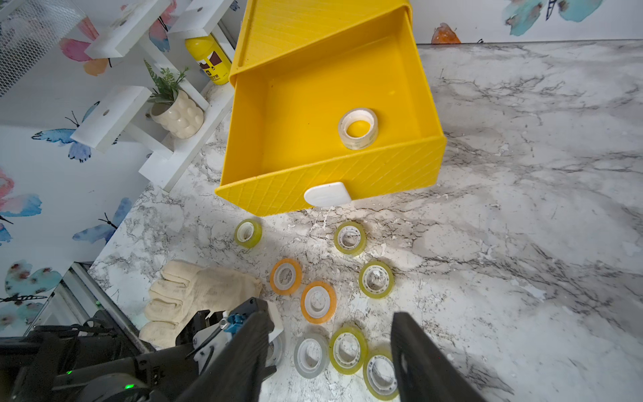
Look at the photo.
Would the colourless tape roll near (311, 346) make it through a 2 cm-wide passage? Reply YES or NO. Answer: NO
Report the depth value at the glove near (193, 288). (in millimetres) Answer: 406 mm, roughly.
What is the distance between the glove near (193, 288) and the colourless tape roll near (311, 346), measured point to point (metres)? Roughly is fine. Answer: Roughly 0.24 m in a straight line.
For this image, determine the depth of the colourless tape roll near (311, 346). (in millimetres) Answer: 311 mm.
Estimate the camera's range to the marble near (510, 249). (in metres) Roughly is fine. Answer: Close to 0.28 m.
